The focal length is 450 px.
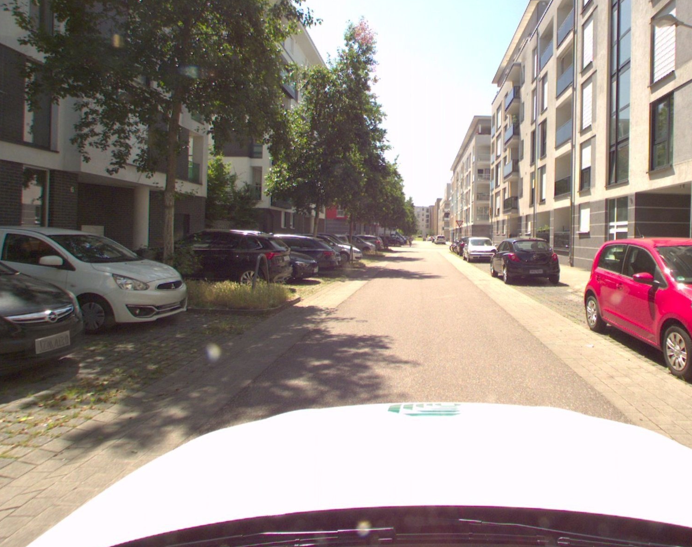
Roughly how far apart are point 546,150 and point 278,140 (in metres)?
19.5

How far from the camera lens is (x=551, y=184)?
2412 centimetres

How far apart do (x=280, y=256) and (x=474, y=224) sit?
182ft

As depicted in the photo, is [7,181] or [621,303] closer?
[621,303]

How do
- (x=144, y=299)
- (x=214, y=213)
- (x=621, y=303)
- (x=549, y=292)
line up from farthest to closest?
(x=214, y=213) > (x=549, y=292) > (x=144, y=299) > (x=621, y=303)

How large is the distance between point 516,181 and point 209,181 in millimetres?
24228

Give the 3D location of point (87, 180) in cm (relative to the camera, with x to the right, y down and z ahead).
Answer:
(-880, -328, 1715)

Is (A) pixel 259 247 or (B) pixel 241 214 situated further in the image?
(B) pixel 241 214

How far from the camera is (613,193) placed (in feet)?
52.2

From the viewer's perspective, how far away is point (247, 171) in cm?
3149

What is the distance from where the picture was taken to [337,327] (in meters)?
7.48

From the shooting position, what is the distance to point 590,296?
680 cm

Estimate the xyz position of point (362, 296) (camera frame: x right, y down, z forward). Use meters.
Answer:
(0.48, 0.53, 11.28)

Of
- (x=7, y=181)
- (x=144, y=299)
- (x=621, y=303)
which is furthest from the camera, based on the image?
(x=7, y=181)

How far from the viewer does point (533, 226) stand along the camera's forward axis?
2829 cm

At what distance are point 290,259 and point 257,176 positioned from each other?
2217 cm

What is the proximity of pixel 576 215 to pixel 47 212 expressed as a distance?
20335mm

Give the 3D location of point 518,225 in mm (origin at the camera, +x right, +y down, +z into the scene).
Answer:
(13302, -3591, 32646)

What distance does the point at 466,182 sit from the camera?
2806 inches

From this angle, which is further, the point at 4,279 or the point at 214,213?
the point at 214,213

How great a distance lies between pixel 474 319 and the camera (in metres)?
7.91

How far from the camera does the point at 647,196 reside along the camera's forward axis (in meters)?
14.0

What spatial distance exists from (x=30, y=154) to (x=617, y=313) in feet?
48.1
